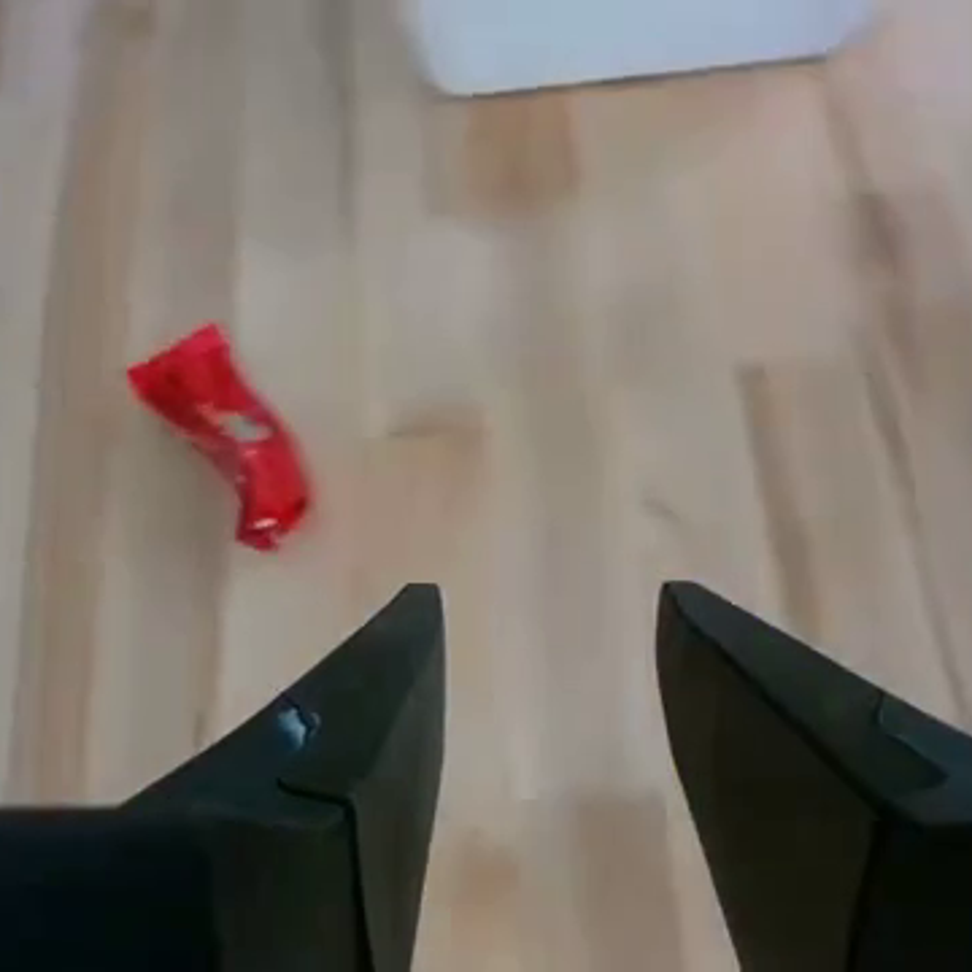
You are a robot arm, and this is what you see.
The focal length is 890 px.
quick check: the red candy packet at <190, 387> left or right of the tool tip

Left.

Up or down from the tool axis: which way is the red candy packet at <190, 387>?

Down.

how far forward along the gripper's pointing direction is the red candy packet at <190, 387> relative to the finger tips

19.6 cm.

